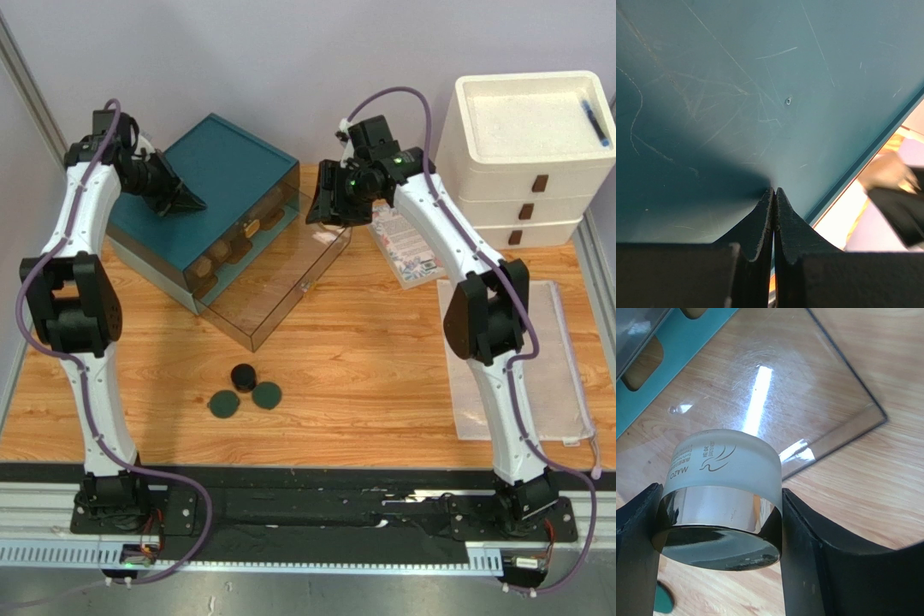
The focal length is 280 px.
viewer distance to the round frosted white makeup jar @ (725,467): 109 millimetres
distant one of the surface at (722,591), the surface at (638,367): The surface at (722,591)
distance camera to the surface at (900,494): 246 millimetres
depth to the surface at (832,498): 264 millimetres
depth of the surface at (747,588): 328 millimetres
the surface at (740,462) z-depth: 113 millimetres
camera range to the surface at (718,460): 111 millimetres
